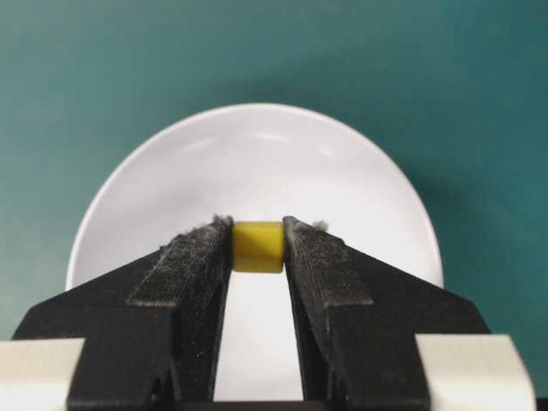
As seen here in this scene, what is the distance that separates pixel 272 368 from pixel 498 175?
0.155m

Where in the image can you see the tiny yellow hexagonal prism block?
[259, 245]

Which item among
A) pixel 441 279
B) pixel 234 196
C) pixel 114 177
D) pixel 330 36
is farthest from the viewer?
pixel 330 36

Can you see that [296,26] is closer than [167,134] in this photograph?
No

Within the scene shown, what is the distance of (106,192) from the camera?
0.260m

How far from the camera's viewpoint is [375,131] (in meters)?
0.318

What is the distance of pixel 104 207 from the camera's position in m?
0.261

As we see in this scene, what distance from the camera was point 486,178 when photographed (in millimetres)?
303

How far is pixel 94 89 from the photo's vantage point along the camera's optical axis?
350 mm

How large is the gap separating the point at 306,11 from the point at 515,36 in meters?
0.120

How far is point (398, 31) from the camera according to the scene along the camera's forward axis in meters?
0.333

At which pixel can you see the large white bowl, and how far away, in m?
(255,152), 0.285 m

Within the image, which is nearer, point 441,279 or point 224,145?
point 441,279

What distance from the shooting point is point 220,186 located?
11.64 inches

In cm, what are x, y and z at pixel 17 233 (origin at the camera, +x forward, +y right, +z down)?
(32.9, -14.9, 1.6)

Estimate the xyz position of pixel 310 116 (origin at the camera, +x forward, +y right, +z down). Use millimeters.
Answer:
(256, 16, -40)

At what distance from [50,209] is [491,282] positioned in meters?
0.246

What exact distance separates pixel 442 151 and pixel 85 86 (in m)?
0.216

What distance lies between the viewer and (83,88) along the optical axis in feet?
1.153
